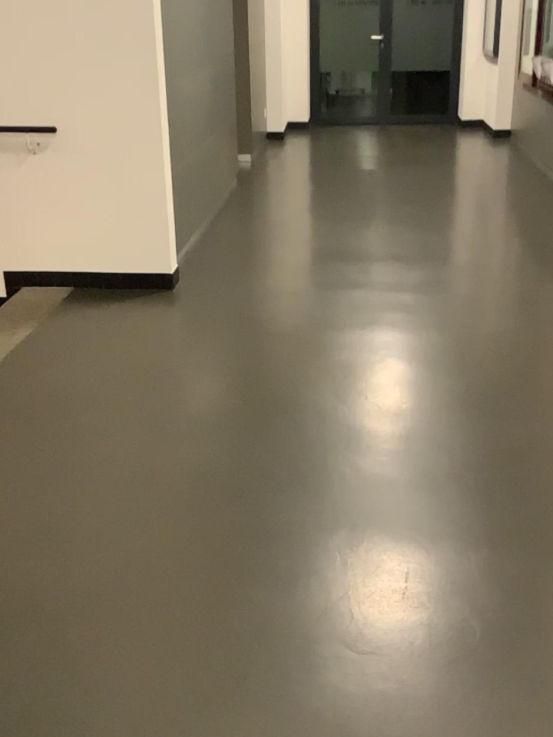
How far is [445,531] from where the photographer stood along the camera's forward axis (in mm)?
2776

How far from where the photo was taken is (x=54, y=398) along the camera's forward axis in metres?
3.73

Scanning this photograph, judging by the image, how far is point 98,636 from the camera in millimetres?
2350

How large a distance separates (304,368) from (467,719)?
2.11 m

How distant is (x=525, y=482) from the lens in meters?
3.03

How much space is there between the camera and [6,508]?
294 cm

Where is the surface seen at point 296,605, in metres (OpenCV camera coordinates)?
(0.05, 0.62, 2.45)

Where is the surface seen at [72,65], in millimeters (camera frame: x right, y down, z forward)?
(-1079, -1602, 4873)

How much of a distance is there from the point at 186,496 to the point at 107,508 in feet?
0.83

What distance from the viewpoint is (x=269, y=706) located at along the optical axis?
2.11 m

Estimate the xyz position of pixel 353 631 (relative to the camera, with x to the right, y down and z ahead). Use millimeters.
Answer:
(193, 659, 2342)

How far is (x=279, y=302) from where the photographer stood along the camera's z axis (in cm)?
482

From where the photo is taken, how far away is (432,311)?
4666mm

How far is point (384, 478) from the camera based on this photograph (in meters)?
3.09

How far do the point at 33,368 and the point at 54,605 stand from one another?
1765mm
